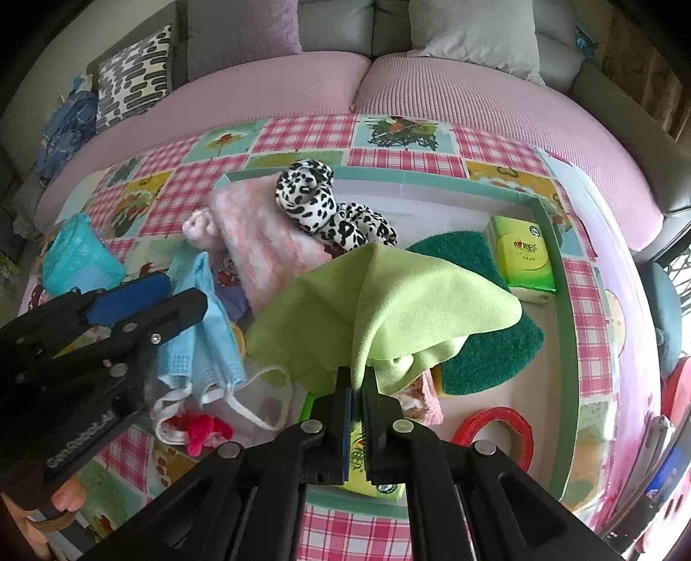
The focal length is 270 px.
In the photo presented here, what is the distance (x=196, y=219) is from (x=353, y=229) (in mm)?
111

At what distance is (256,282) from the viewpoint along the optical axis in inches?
6.04

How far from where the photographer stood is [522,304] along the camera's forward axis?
16.2cm

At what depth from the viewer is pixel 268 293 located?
0.154 meters

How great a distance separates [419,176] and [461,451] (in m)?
0.194

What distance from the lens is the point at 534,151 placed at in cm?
25.0

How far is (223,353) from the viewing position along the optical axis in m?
0.126

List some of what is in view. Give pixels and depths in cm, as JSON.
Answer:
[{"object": "tray", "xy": [566, 345], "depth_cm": 13.2}, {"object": "sofa", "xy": [276, 95], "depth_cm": 35.7}]

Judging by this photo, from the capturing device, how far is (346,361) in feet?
0.423

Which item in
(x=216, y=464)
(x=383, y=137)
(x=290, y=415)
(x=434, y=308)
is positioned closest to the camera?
(x=216, y=464)

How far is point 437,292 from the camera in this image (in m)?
0.107

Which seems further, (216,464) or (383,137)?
(383,137)

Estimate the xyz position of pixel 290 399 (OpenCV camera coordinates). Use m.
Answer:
(-0.037, 0.059, 0.154)

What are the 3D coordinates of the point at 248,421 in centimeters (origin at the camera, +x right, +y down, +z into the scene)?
(-6.6, 7.5, 15.0)

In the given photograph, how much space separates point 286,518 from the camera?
4.3cm

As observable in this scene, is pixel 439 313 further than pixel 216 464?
Yes

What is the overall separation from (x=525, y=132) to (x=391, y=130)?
0.803 ft

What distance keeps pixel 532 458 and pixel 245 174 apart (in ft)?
1.044
